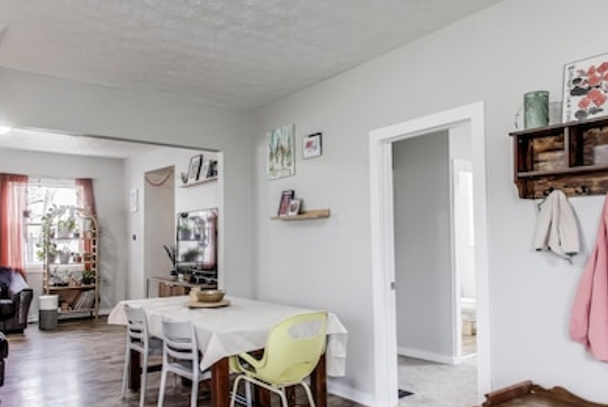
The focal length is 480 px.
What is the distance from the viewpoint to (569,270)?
2.51 metres

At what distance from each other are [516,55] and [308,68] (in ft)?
5.11

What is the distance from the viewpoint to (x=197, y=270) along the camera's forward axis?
6.23 meters

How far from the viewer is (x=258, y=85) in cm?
423

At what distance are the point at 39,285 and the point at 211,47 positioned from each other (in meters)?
6.12

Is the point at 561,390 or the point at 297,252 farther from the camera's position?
the point at 297,252

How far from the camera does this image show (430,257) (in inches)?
198

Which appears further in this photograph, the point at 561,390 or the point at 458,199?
the point at 458,199

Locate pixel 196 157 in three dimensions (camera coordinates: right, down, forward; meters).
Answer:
(-1.50, -0.62, 6.72)

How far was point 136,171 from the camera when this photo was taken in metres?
8.26

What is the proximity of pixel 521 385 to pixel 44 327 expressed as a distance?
661cm

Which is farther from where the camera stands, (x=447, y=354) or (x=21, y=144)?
(x=21, y=144)

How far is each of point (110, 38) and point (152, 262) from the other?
523cm

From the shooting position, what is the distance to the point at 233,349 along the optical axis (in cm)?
271

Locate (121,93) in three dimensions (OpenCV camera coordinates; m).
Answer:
(-1.57, -0.93, 4.19)

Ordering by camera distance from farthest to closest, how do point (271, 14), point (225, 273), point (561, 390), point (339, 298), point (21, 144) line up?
point (21, 144) > point (225, 273) > point (339, 298) > point (271, 14) > point (561, 390)

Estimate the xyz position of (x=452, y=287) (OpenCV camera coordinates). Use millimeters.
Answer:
(1486, 852, 4872)

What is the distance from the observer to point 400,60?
355cm

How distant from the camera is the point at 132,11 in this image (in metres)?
2.85

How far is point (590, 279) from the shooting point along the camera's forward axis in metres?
2.35

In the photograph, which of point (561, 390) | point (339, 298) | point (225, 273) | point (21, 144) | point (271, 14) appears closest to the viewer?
point (561, 390)

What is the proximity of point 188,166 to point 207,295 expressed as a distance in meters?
3.59

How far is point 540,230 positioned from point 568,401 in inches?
34.3
